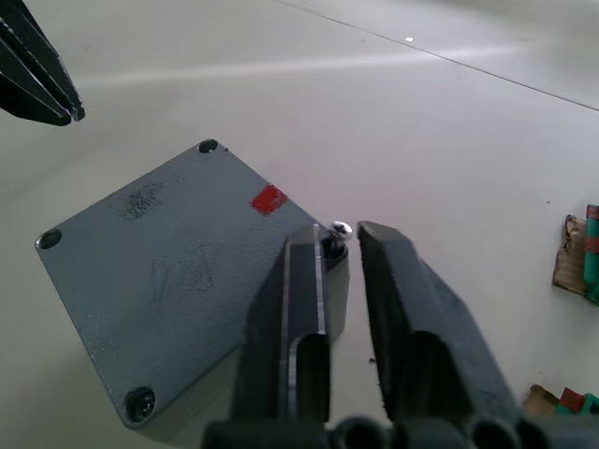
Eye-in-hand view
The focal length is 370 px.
> Tell me if the lid seen at x=178, y=261 is nearer to the camera than 0.2 meters. Answer yes or no.
yes
> What's the camera's distance to the point at x=536, y=195? A rough figure will do.
0.17 meters
> Is it the case that the point at x=182, y=199 is closer to the camera than the point at x=109, y=344? Answer yes or no.
no
